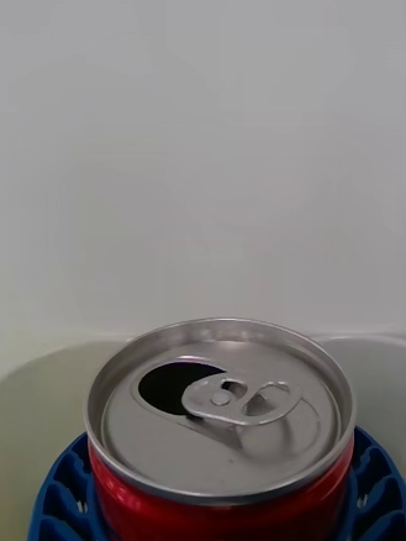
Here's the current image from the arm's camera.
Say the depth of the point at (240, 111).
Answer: About 12.2 inches
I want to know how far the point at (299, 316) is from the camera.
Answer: About 15.1 inches
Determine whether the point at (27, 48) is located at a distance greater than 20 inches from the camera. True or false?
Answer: False
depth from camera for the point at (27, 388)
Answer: About 17.0 inches
